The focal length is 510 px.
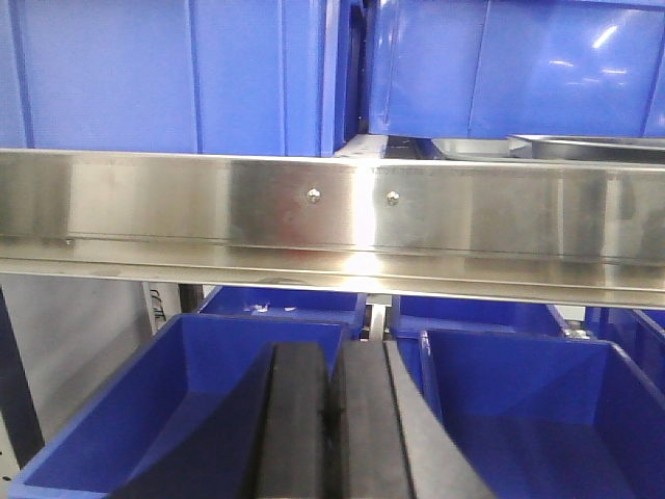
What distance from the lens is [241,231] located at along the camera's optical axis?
369 millimetres

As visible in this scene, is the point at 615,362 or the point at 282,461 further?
the point at 615,362

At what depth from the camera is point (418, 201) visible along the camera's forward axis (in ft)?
1.16

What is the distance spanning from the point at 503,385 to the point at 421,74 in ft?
1.95

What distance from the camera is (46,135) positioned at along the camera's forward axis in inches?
16.11

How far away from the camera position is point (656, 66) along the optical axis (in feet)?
1.81

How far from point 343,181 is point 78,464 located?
573 mm

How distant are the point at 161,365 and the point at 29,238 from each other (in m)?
0.55

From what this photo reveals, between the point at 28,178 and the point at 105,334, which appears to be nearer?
the point at 28,178

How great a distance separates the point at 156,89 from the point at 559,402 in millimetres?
858

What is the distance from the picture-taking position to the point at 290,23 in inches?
14.29

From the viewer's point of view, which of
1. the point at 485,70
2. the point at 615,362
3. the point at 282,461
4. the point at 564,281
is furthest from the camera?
the point at 615,362

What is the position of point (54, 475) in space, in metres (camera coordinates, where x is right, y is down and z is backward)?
(-0.322, 0.296, -0.621)

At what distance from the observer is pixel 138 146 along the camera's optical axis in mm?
405

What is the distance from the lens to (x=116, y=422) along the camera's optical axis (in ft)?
2.52

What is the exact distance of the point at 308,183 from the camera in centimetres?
35.9

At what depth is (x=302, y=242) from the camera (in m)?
0.37

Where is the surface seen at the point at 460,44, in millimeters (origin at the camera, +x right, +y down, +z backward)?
(158, -211, -580)

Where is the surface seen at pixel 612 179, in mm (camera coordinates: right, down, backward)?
(189, -33, -334)

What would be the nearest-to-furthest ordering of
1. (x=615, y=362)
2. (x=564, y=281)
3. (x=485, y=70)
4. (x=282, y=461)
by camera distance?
1. (x=282, y=461)
2. (x=564, y=281)
3. (x=485, y=70)
4. (x=615, y=362)

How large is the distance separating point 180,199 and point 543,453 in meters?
0.81
